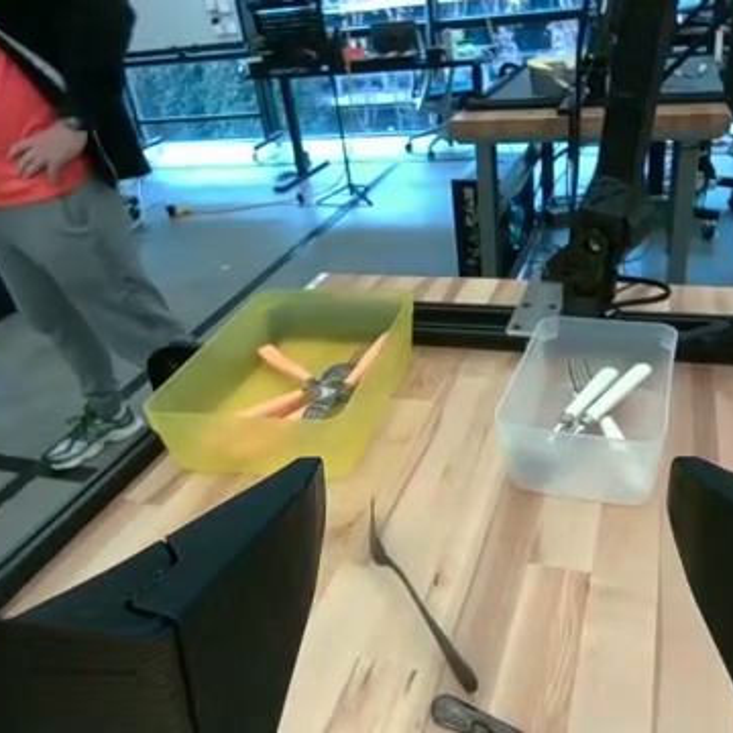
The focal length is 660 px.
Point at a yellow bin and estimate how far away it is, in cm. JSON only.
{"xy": [318, 324], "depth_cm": 76.9}
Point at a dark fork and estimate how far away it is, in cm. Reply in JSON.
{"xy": [463, 672], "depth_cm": 39.1}
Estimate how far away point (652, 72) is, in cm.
55.4
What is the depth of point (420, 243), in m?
3.38
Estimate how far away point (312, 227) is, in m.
3.77
